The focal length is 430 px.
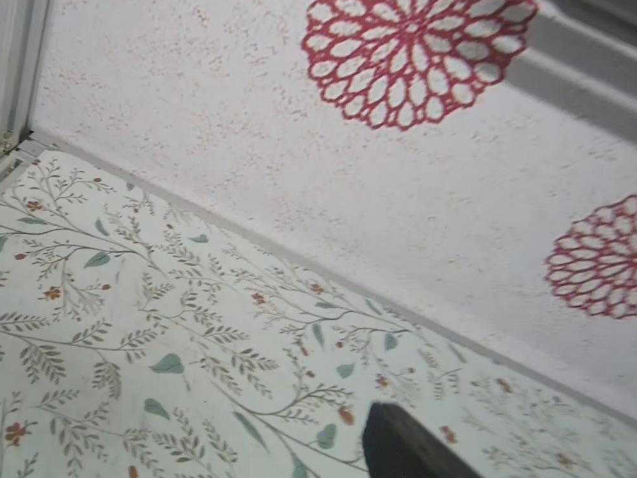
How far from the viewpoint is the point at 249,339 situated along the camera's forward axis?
0.441 metres

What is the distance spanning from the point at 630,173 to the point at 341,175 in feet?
0.941

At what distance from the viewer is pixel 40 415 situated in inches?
10.78

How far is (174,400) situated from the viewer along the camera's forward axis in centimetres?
34.7

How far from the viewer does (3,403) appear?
10.30 inches

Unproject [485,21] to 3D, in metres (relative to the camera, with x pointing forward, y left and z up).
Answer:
(0.482, -0.156, 0.203)

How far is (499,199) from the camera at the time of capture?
1.969ft

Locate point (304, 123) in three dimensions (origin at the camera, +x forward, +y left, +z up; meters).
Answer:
(0.523, 0.017, 0.129)

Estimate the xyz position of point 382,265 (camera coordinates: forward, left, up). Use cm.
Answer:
(64.6, -7.5, -3.0)

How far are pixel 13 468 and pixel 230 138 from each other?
388mm

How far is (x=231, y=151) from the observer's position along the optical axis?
1.751ft

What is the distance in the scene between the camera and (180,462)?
0.319m

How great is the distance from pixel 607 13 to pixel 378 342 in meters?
0.342

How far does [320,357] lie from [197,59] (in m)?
0.333

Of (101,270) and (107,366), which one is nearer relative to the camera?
(107,366)

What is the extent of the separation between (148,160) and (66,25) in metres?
0.188

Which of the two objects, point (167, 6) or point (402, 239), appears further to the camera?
point (402, 239)

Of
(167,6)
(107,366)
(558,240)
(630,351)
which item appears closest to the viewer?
(107,366)

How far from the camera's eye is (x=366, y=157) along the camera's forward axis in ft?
1.824

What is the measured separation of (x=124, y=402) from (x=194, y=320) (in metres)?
0.109

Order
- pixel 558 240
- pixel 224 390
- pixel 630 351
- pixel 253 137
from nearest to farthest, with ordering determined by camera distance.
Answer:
pixel 224 390 → pixel 253 137 → pixel 558 240 → pixel 630 351

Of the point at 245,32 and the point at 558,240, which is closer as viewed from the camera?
the point at 245,32

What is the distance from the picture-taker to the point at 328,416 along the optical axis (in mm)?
437
